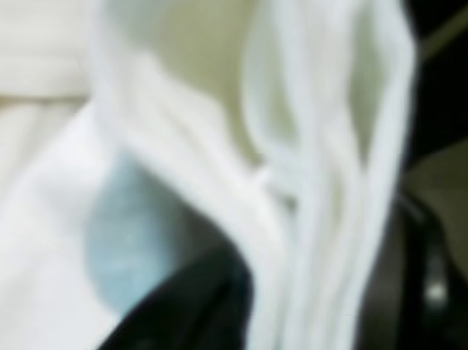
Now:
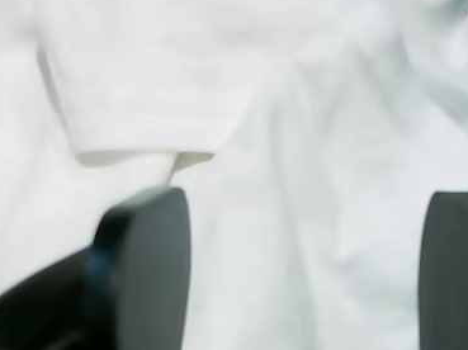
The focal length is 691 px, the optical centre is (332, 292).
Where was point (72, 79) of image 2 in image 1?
out of view
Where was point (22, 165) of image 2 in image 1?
out of view
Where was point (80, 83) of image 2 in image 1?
out of view
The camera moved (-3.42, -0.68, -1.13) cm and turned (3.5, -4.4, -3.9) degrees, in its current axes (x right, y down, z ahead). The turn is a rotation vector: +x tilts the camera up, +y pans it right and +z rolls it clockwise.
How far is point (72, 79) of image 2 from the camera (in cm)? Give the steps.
In image 1: out of view, so can't triangulate
Depth ≈ 20.3 cm
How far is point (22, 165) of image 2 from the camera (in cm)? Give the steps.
In image 1: out of view, so can't triangulate
Depth ≈ 20.0 cm
